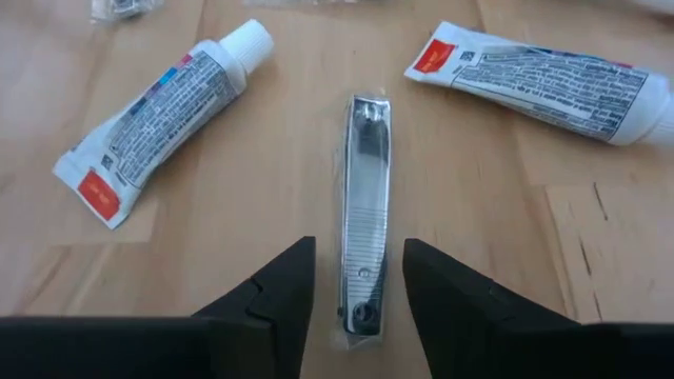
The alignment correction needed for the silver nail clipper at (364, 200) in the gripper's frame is 0.0 cm to the left and 1.3 cm up.
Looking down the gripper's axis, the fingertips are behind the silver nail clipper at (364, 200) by 1.0 cm.
